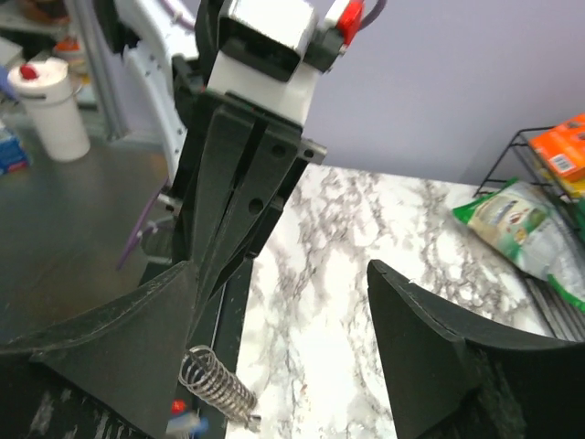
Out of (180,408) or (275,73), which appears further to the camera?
(180,408)

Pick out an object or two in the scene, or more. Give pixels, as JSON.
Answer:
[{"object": "coiled silver ring", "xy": [215, 384]}]

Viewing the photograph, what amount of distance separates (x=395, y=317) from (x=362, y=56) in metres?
0.632

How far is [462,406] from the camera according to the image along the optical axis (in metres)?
0.066

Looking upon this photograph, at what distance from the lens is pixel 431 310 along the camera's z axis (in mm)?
90

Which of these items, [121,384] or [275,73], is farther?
[275,73]

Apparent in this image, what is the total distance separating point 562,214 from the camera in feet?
1.851

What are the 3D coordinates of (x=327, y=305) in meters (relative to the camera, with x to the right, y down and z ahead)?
(0.050, 0.130, 0.553)

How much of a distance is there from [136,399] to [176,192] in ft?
0.552

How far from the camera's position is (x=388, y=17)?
0.593m

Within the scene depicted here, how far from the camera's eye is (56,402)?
6.2 cm

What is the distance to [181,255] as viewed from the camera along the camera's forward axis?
223 mm

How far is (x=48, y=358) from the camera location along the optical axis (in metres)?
0.060

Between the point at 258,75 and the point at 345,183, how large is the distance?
0.575 metres

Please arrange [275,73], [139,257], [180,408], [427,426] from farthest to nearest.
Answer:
1. [139,257]
2. [180,408]
3. [275,73]
4. [427,426]

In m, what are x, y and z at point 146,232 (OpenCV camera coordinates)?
(-0.250, 0.019, 0.604)

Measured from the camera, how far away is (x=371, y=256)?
0.631m

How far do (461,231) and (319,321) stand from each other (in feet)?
1.167
